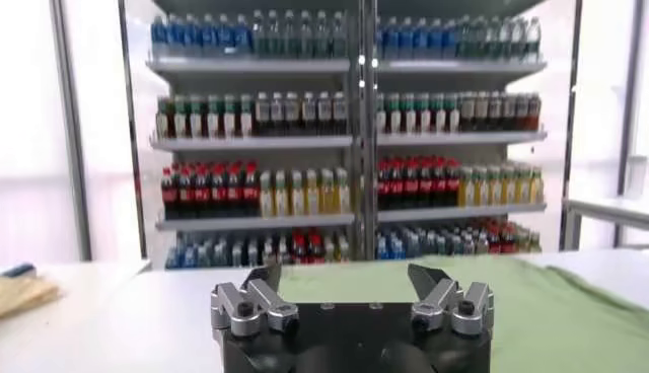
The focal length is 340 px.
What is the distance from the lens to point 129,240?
85.15 inches

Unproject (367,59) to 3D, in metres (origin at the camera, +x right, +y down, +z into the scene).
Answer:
(0.184, -0.568, 1.431)

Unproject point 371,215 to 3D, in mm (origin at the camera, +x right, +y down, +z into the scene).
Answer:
(206, 103, 1466)

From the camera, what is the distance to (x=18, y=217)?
6.710 ft

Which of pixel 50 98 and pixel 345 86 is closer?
pixel 345 86

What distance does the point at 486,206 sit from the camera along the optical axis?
1.640m

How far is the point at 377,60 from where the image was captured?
1.586 m

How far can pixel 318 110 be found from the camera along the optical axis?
1.554 meters

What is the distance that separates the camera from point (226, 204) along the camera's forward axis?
5.007 feet

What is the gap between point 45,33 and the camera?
1936mm

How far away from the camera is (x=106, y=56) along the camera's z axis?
6.574 feet

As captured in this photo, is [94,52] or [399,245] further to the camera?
[94,52]

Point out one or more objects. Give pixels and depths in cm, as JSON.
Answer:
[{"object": "shirt", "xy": [548, 315], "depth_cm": 52.6}]

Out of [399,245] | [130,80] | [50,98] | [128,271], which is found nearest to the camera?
[128,271]

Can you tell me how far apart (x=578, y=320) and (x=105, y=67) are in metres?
2.479

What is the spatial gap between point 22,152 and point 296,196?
1.772 meters

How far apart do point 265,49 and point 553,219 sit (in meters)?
1.753

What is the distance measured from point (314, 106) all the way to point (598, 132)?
2.128m
